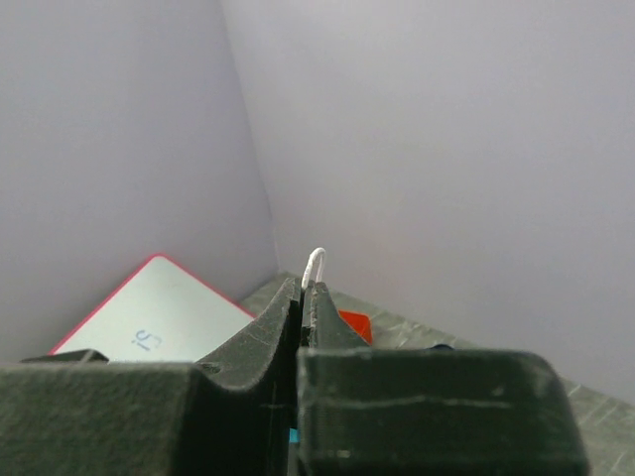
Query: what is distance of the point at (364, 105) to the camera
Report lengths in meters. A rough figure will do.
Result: Approximately 0.83 metres.
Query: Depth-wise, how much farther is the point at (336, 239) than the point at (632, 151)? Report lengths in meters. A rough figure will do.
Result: Approximately 0.49 metres.
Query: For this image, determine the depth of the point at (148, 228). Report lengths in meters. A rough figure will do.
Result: Approximately 0.94 metres.
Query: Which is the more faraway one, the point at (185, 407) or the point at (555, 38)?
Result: The point at (555, 38).
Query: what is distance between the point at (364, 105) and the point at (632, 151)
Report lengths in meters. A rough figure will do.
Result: Approximately 0.45 metres.
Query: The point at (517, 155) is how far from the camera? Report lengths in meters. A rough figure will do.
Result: Approximately 0.68 metres.
